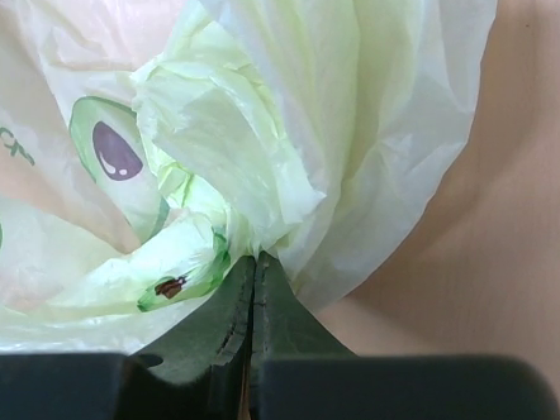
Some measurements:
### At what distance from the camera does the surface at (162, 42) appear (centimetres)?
15.3

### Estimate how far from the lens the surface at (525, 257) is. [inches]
4.5

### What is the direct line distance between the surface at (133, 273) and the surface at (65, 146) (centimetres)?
5.9

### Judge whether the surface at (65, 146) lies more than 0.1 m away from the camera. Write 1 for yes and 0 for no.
1

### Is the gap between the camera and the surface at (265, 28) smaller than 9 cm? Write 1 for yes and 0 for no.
0

